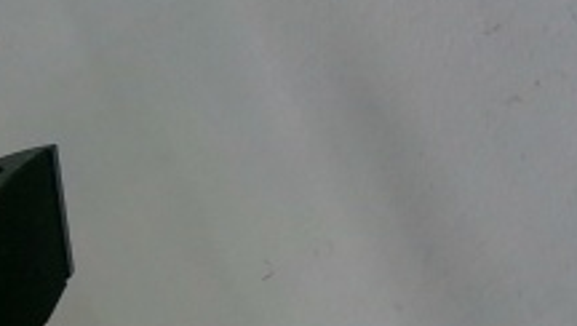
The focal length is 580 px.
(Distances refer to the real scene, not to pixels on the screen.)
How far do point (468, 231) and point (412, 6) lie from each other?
0.09 meters

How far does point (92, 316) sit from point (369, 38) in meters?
0.17

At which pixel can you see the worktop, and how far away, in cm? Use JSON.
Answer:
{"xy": [308, 12], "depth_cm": 22.3}

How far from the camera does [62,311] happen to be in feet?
0.82

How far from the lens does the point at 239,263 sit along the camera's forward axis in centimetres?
24.0

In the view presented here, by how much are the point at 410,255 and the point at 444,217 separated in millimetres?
20

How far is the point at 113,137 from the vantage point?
0.24 metres

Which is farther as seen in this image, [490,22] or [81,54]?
[81,54]

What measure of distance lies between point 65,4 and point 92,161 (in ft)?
0.22

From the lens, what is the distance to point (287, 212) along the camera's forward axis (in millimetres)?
234

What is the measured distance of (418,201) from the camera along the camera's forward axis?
228mm

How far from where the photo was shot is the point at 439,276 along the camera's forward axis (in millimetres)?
231

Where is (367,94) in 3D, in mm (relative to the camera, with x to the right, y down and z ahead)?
(30, -27, 225)

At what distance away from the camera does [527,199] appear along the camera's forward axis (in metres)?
0.22

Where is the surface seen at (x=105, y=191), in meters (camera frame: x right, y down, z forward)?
(-0.077, 0.012, 0.242)

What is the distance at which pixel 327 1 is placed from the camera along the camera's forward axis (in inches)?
8.73
